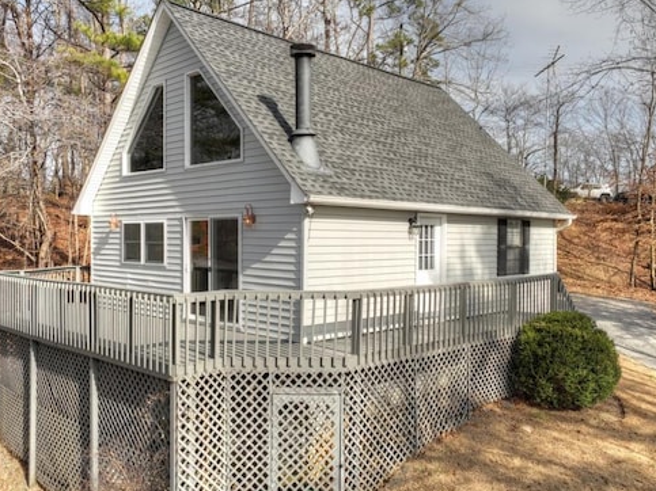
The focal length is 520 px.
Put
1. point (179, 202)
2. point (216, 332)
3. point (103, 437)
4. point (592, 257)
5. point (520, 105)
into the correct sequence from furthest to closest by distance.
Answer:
point (520, 105) → point (592, 257) → point (179, 202) → point (103, 437) → point (216, 332)

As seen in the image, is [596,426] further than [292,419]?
Yes

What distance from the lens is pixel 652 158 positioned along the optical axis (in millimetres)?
24740

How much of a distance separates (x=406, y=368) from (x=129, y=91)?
799cm

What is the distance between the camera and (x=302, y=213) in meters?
8.06

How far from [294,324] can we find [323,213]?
71.6 inches

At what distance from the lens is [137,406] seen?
23.5ft

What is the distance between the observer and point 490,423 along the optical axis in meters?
8.24

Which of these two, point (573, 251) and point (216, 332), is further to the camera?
point (573, 251)

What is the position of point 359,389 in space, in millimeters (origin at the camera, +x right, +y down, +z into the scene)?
(411, 1942, 7000)

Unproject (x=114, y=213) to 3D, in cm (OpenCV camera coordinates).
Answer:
(-482, -72, 1153)

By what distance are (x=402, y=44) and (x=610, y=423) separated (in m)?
19.7

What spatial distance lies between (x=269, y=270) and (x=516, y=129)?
3265 centimetres

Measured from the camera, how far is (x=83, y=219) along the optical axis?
23003 mm

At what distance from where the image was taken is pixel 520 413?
8.70m

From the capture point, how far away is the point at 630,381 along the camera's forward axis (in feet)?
33.3

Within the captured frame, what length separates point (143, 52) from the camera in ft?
33.9

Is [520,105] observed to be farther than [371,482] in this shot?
Yes

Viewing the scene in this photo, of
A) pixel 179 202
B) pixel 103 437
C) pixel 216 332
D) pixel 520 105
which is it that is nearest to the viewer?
pixel 216 332

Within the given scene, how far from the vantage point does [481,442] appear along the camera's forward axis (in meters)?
7.72

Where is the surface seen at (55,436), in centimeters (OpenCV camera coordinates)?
(-483, 337, 889)

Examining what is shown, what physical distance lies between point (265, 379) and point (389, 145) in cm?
579

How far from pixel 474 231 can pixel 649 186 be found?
14.2 metres
